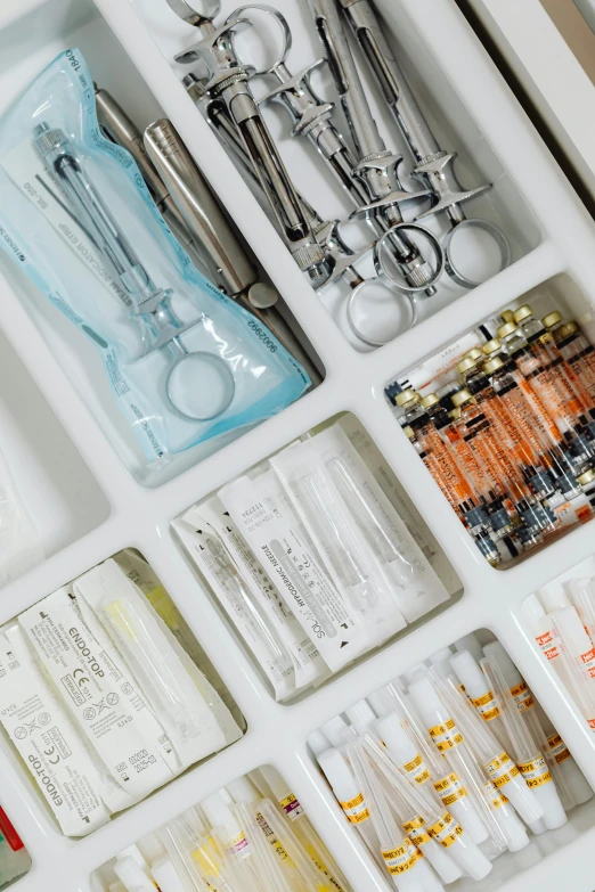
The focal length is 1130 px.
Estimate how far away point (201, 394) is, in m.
0.449
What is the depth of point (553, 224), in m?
0.426
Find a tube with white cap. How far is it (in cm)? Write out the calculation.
Position in the image: (527, 749)
Edges: (486, 657), (559, 826)
Apparent size = √((559 − 486)² + (826 − 657)²) = 184 px
Actual size ≈ 7.2 cm
Distance = focal length × actual size / apparent size = 1130 × 7.2 / 184 = 44.2 cm
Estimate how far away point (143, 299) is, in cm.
44.3
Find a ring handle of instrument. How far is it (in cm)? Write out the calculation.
Position in the image: (358, 295)
Edges: (347, 317), (416, 304)
Apparent size = √((416 − 347)² + (317 − 304)²) = 70 px
Actual size ≈ 2.8 cm
Distance = focal length × actual size / apparent size = 1130 × 2.8 / 70 = 45.2 cm
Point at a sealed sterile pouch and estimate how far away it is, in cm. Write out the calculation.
Position in the image: (100, 694)
Edges: (41, 600), (157, 785)
Apparent size = √((157 − 41)² + (785 − 600)²) = 218 px
Actual size ≈ 8.5 cm
Distance = focal length × actual size / apparent size = 1130 × 8.5 / 218 = 44.1 cm
